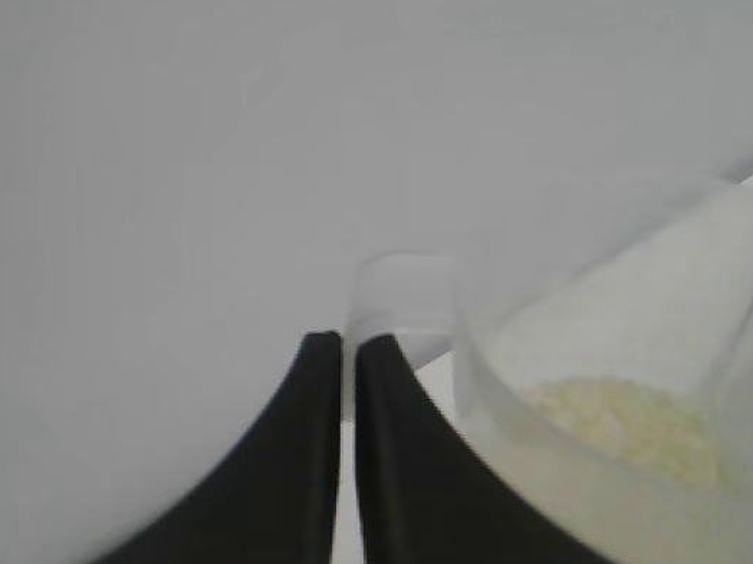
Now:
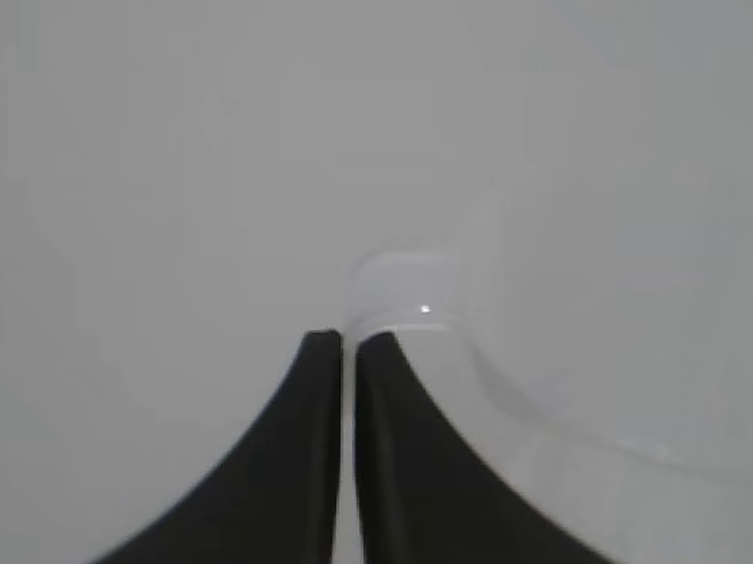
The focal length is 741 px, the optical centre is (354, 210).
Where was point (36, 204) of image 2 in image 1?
out of view
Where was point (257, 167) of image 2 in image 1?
out of view
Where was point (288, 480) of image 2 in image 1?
on the gripper
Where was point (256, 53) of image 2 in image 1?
out of view
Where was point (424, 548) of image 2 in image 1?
on the gripper
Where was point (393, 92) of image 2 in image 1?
out of view
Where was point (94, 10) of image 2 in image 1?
out of view
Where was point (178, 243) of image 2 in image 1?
out of view
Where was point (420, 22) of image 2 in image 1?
out of view
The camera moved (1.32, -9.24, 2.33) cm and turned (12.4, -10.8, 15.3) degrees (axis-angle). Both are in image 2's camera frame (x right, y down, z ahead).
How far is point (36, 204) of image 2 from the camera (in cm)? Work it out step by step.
Same point in image 1: out of view, so can't triangulate
Depth ~ 34.1 cm
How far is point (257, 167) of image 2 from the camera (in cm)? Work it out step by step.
Same point in image 1: out of view, so can't triangulate
Depth ~ 33.6 cm
